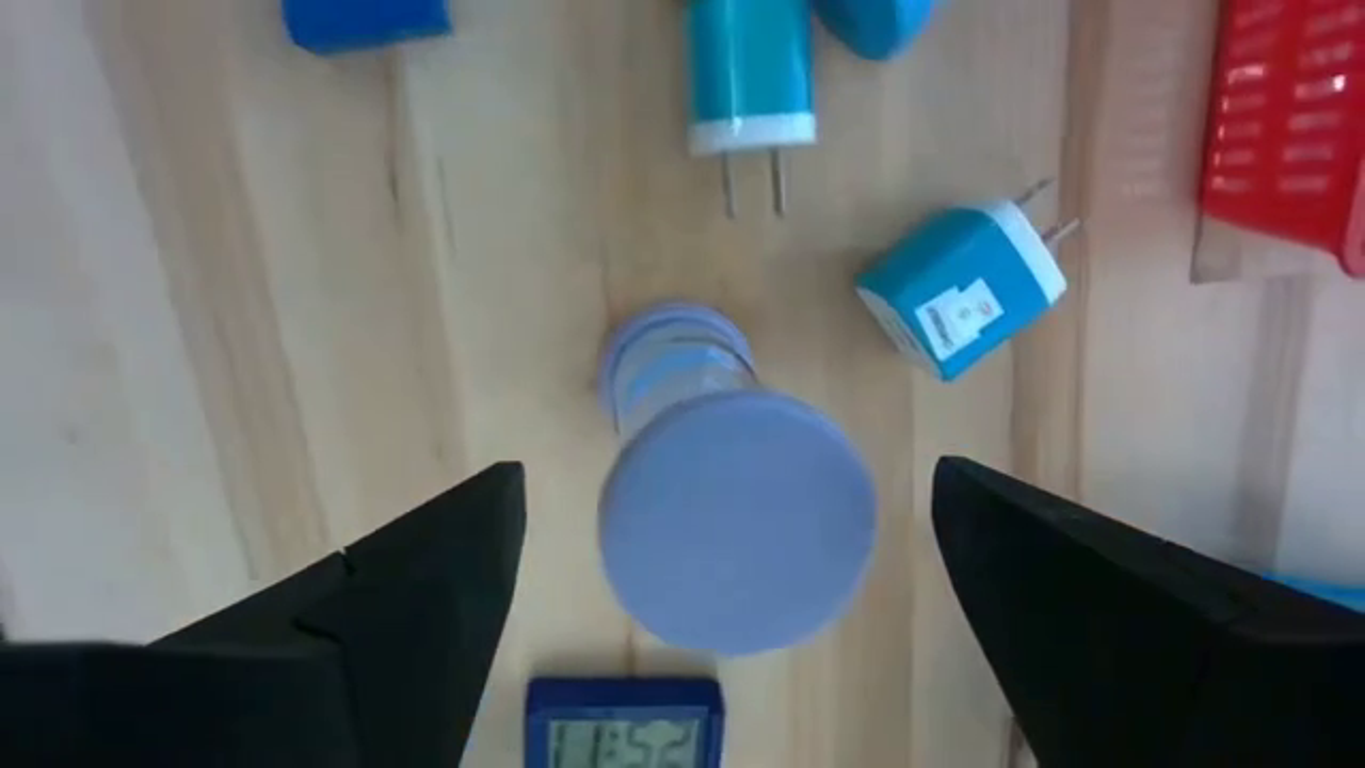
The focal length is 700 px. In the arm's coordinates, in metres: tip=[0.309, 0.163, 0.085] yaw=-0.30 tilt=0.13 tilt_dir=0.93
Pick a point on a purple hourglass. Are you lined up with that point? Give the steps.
Purple hourglass: at (734, 513)
Going straight down, the gripper lands at: (746, 496)
Offset right in the image ≈ -0.002 m
Offset up in the image ≈ -0.003 m
Image right, in the arm's axes = (cos(yaw), sin(yaw)) = (cos(-0.30), sin(-0.30)) = (0.955, -0.296)
Image up, in the arm's axes = (-sin(yaw), cos(yaw)) = (0.296, 0.955)
Move = offset right * image right + offset up * image up = -0.002 * (0.955, -0.296) + (-0.003) * (0.296, 0.955) = (-0.003, -0.002) m
New position = tip + move = (0.309, 0.163) + (-0.003, -0.002) = (0.306, 0.161) m
Distance to move = sqrt((-0.003)^2 + (-0.002)^2) = 0.004 m
Lined up (within 0.02 m)? 0.004 < 0.02, so yes
